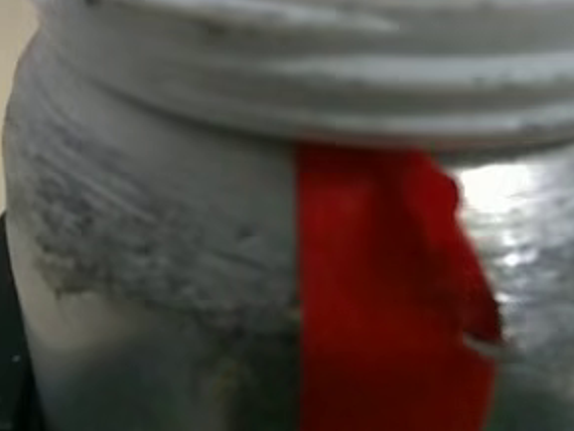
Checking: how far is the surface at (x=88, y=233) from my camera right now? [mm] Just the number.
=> 54
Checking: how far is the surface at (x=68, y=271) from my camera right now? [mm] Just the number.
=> 55
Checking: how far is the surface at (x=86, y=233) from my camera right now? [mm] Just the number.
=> 54
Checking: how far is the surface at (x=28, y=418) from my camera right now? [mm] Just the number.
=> 60
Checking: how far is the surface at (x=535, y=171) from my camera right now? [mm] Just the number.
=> 58
